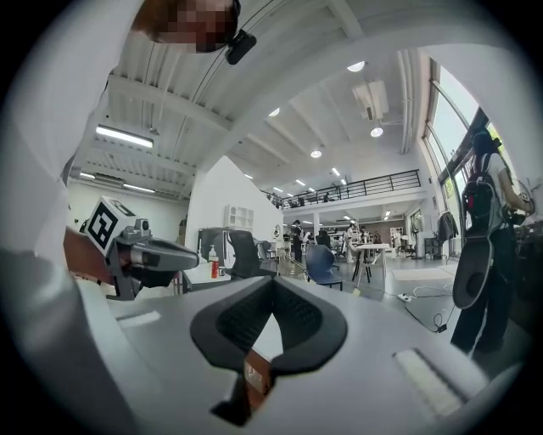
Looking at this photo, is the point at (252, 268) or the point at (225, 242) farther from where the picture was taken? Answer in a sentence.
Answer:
The more distant is the point at (225, 242).
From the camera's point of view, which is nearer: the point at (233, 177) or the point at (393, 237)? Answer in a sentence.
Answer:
The point at (233, 177) is closest.
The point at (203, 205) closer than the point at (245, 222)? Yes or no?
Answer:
yes
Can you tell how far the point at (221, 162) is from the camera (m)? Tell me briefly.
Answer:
3.94 m.
